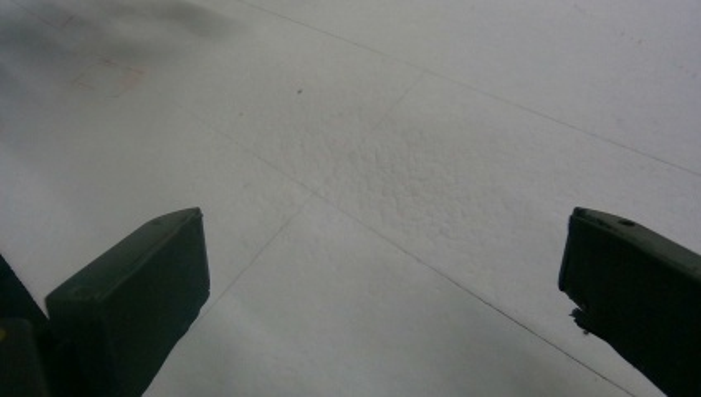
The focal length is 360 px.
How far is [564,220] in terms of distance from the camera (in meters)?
0.146

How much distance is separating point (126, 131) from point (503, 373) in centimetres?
21.8

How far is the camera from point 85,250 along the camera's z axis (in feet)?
0.540

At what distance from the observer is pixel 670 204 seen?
144 millimetres

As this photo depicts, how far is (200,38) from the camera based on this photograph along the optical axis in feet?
0.783

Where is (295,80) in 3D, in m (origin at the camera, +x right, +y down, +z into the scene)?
(-0.031, -0.068, 0.206)

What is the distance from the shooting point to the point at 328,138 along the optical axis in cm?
18.2

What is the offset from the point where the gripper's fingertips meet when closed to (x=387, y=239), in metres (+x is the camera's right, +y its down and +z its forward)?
(0.007, 0.011, 0.038)

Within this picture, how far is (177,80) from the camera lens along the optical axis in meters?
0.219

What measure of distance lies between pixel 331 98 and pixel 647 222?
0.153m

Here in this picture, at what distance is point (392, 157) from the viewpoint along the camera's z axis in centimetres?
17.1

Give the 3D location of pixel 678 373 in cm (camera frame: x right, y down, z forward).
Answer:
(5.9, 3.1, 6.4)

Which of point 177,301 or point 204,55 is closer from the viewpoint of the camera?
point 177,301

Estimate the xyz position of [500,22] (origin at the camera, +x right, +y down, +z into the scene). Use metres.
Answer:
(0.089, -0.104, 0.212)

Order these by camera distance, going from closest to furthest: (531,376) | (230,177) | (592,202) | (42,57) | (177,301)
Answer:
(177,301) < (531,376) < (592,202) < (230,177) < (42,57)

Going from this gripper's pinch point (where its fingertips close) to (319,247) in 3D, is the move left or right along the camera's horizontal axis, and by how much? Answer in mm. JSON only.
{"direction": "left", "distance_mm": 21}

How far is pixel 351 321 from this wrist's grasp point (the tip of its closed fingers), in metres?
0.047

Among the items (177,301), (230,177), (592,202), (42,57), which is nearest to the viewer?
(177,301)

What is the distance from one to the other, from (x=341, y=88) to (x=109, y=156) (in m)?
0.131

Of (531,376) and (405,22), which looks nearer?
(531,376)

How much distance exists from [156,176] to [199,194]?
0.095 ft

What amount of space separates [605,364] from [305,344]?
10.3 cm

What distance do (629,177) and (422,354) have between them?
11.6cm

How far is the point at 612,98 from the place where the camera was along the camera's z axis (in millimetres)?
174

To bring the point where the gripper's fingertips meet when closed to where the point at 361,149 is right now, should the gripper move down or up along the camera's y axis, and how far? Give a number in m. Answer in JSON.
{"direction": "up", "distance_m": 0.030}

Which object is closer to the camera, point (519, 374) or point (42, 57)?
point (519, 374)

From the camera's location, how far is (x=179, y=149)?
0.189 m
